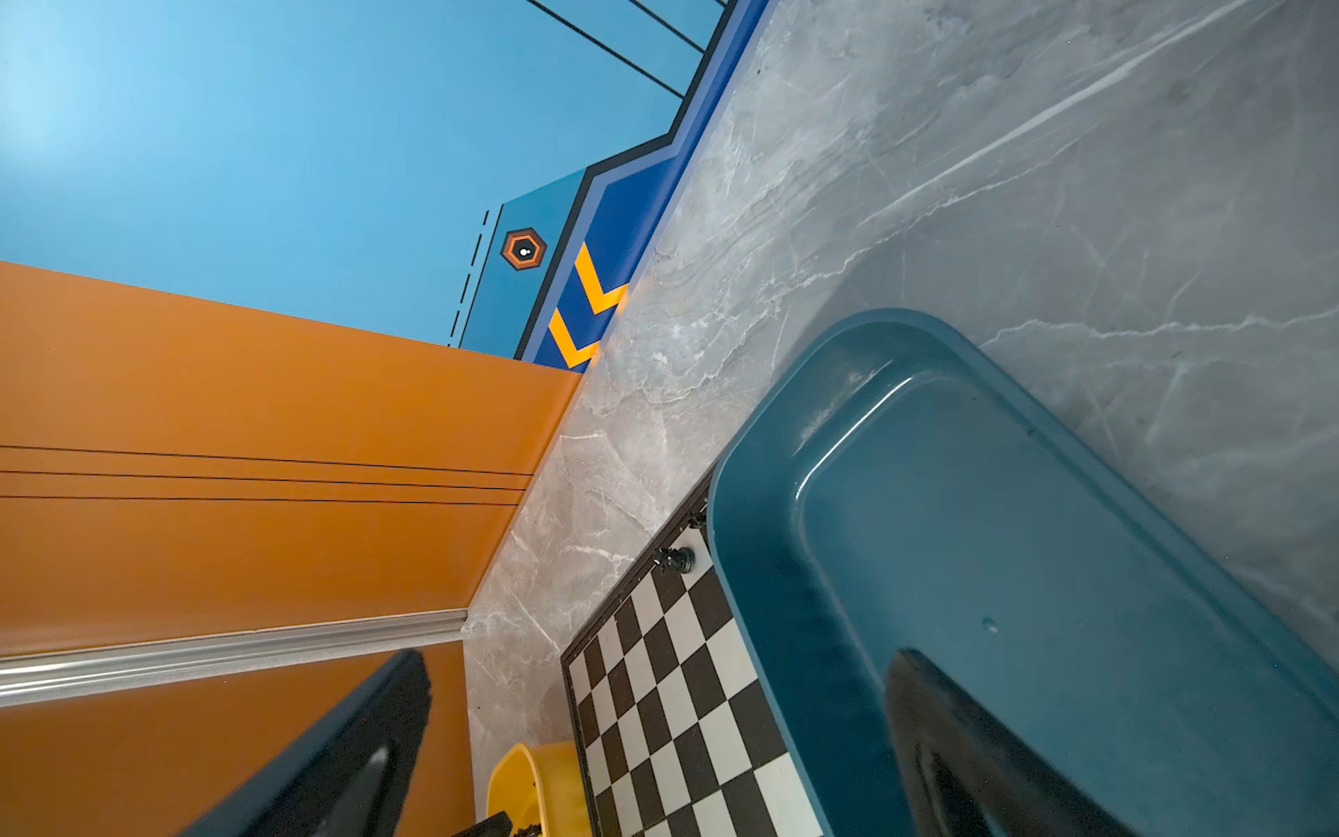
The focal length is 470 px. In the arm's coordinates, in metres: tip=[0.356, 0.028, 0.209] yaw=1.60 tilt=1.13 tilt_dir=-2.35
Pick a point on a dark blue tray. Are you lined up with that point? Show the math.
Dark blue tray: pixel (918, 515)
Spot straight below the gripper: (1022, 596)
Offset right in the picture ≈ -0.038 m
Offset up in the picture ≈ 0.032 m
Picture right, in the arm's axes = (cos(yaw), sin(yaw)) = (cos(1.60), sin(1.60)) = (-0.029, 1.000)
Picture up, in the arm's axes = (-sin(yaw), cos(yaw)) = (-1.000, -0.029)
Move = offset right * picture right + offset up * picture up = -0.038 * (-0.029, 1.000) + 0.032 * (-1.000, -0.029) = (-0.031, -0.039) m
Target = tip + move = (0.356, 0.028) + (-0.031, -0.039) = (0.325, -0.011) m
Distance to move = sqrt((-0.031)^2 + (-0.039)^2) = 0.050 m
Lined up (within 0.02 m)? 0.050 >= 0.02, so no
